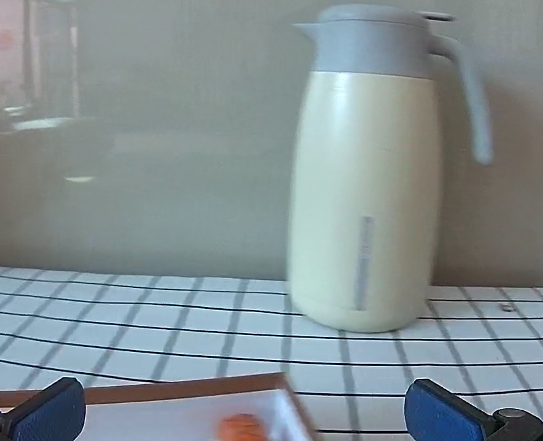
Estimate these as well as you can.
(1) How far back from the lens is point (x=354, y=151)?
Options: 17.0 centimetres | 37.3 centimetres
Solution: 37.3 centimetres
(2) Determine whether point (x=175, y=282) is positioned at a distance of less than 40 centimetres from the camera.
Options: No | Yes
Solution: No
(3) Depth reading at point (x=175, y=183)?
Options: 30.6 centimetres | 52.3 centimetres
Solution: 52.3 centimetres
(4) Determine the distance from point (x=175, y=183) to point (x=33, y=27).
Options: 37.3 centimetres | 25.3 centimetres | 17.1 centimetres | 55.1 centimetres
Solution: 25.3 centimetres
(5) distance camera point (x=270, y=233)
Options: 52.9 centimetres | 35.8 centimetres | 78.3 centimetres
Solution: 52.9 centimetres
(6) What's the z-distance of point (x=448, y=26) from the camera?
Options: 26.0 centimetres | 82.9 centimetres | 147.8 centimetres | 46.5 centimetres
Solution: 46.5 centimetres
(7) please estimate depth for point (x=33, y=27)
Options: 23.5 centimetres | 100.1 centimetres | 48.5 centimetres | 11.4 centimetres
Solution: 48.5 centimetres
